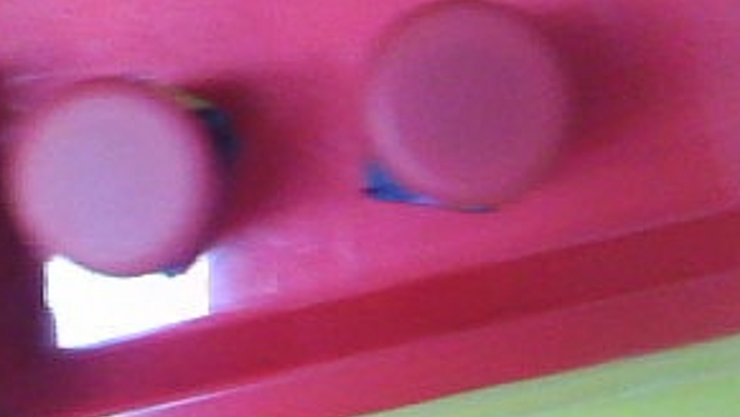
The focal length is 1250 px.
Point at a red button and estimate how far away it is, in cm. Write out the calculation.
Location: (466, 92)
Endpoints: (364, 104), (570, 104)
Size in the image = 570 - 364 = 206 px
Real size ~ 3.6 cm
Distance from the camera = focal length * real size / size in the image = 1250 * 3.6 / 206 = 21.8 cm
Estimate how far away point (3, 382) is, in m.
0.288
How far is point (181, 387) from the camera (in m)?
0.280
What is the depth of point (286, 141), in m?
0.301
